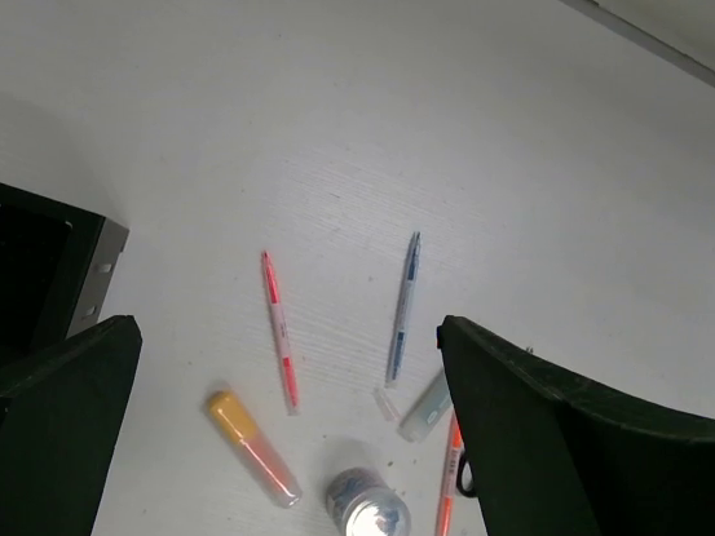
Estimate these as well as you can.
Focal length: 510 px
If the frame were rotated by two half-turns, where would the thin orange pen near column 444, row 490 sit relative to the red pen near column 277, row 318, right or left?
right
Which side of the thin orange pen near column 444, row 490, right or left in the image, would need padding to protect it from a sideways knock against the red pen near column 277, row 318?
left
